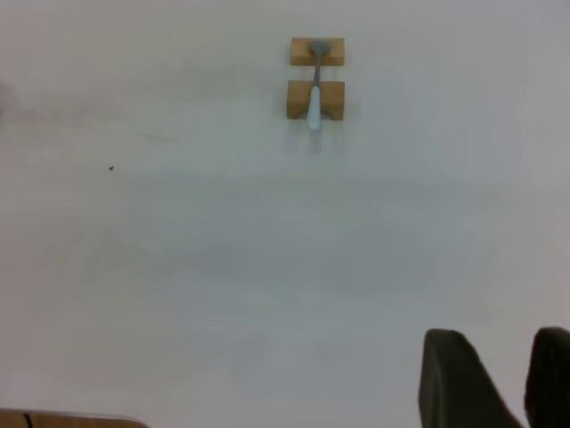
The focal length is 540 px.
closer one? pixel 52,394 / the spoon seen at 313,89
pixel 52,394
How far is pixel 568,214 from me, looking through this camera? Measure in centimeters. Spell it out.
fifty-two centimetres
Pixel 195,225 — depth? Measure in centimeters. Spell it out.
fifty-three centimetres
